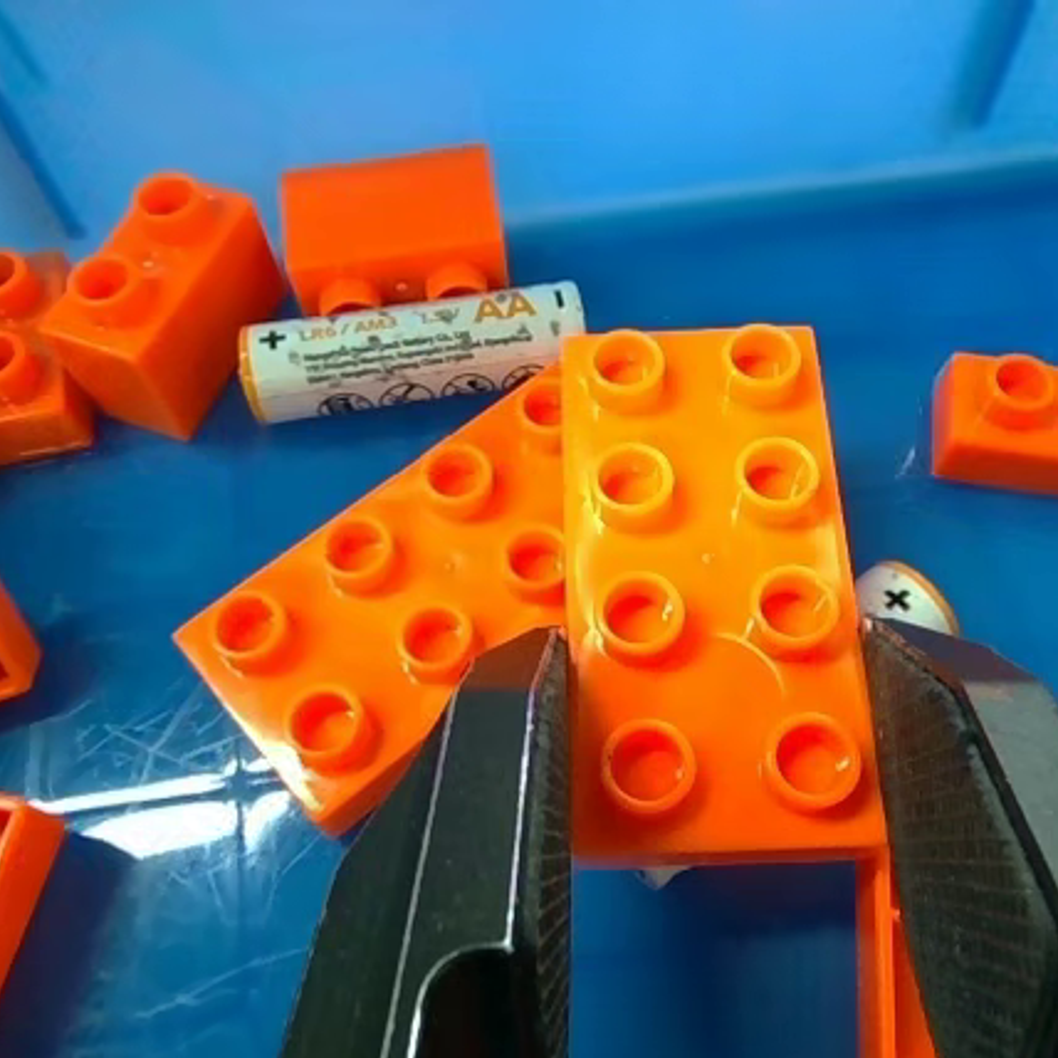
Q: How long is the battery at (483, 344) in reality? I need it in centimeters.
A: 4.9 cm.
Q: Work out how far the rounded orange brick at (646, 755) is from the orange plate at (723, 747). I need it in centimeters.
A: 0.7 cm.
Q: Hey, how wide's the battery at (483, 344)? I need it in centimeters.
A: 1.3 cm.
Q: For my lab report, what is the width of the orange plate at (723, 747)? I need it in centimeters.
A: 2.9 cm.
